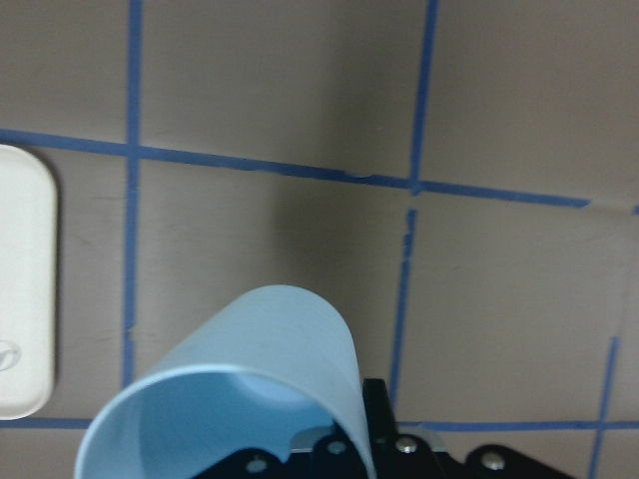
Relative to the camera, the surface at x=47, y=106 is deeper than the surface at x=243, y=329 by 0.21 m.
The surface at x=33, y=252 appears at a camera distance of 0.38 m.
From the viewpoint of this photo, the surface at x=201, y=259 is 0.40 m away.
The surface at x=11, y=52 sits 0.35 m from the camera.
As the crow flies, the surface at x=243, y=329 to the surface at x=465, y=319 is 0.33 m.
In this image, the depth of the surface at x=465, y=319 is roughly 0.44 m.
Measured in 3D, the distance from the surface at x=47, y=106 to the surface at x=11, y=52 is 0.05 m.
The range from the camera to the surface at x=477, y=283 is 0.43 m.
